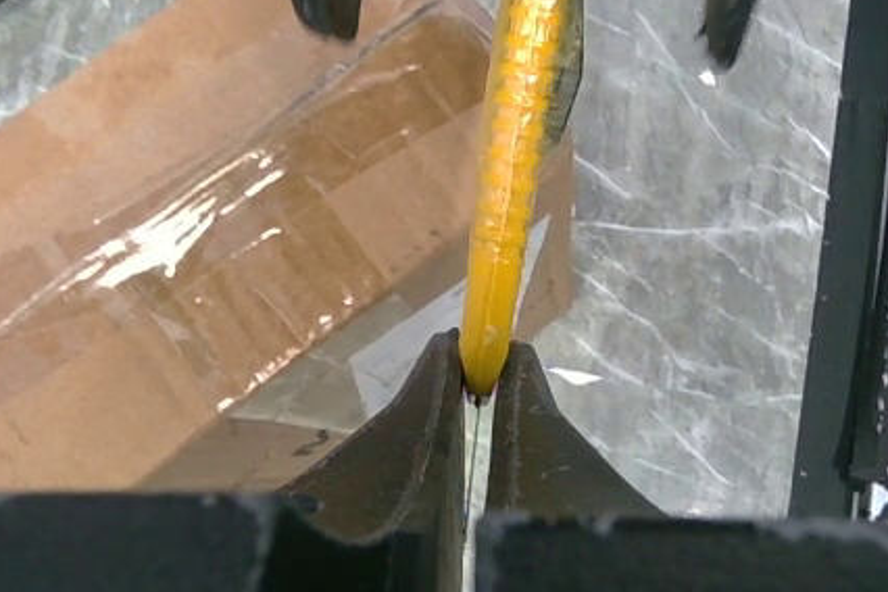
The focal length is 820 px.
How much further along its pointing direction must the tool tip go to reach the level of the box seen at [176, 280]? Use centimetres. Roughly is fine. Number only.
Answer:
4
Are you pointing at the box closely enough that the miss is under 4 cm? Write 1 for yes and 0 for no.
Answer:
0
